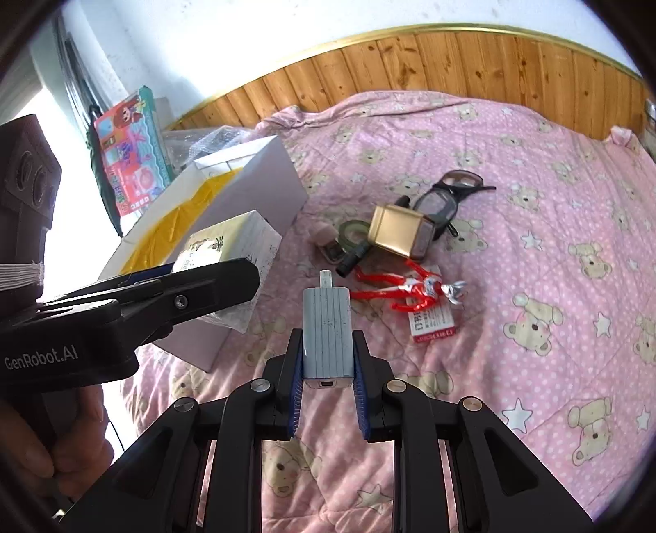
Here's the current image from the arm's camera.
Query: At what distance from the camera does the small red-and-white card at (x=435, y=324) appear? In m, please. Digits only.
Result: 0.194
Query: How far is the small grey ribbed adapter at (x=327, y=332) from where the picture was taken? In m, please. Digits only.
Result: 0.104
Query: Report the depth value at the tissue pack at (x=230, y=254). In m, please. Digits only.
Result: 0.109
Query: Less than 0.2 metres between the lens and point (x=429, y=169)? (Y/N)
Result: N
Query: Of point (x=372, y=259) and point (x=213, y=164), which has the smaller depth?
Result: point (x=372, y=259)
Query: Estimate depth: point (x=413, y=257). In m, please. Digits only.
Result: 0.234
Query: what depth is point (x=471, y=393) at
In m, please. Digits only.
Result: 0.158
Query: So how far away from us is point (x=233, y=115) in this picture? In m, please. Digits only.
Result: 0.746
